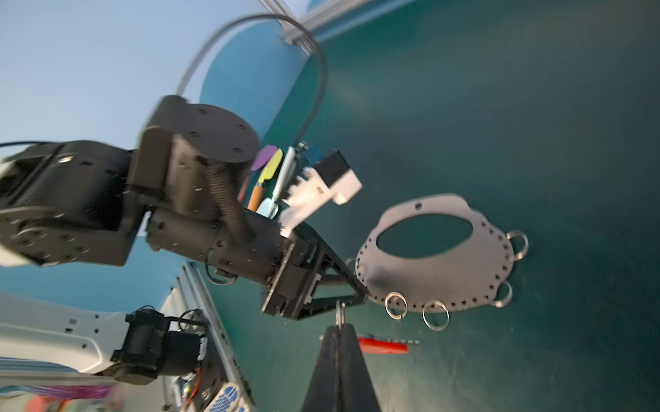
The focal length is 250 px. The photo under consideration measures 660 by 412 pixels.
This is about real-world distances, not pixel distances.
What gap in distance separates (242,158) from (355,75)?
45.1 cm

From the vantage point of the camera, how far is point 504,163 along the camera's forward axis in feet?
0.84

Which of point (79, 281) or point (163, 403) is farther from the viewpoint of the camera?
point (79, 281)

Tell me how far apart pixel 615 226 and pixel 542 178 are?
0.200 ft

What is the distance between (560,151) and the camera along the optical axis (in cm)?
22.8

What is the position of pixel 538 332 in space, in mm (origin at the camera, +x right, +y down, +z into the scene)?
(160, 91, 195)

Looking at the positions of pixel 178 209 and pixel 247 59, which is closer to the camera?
pixel 178 209

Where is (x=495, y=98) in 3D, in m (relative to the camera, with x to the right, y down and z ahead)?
(0.199, -0.122, 0.293)

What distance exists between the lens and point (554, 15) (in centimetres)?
28.1

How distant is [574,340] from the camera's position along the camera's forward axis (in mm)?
180

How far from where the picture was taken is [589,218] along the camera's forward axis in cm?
19.8

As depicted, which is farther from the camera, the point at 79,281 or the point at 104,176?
the point at 79,281

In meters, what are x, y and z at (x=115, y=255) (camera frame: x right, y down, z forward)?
(-0.152, 0.032, 0.185)

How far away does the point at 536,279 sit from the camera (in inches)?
8.14

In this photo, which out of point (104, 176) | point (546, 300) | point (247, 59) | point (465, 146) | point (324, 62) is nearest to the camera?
point (104, 176)

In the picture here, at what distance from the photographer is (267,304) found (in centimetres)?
20.9

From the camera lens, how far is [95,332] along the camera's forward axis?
0.36m

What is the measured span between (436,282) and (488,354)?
0.07 m

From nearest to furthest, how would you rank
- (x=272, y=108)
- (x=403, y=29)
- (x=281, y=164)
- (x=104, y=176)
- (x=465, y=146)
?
1. (x=104, y=176)
2. (x=465, y=146)
3. (x=403, y=29)
4. (x=281, y=164)
5. (x=272, y=108)

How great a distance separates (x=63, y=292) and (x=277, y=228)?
705mm

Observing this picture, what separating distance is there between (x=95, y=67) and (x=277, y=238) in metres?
0.64

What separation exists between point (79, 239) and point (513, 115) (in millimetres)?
397

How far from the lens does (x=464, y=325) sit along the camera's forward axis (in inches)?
9.00
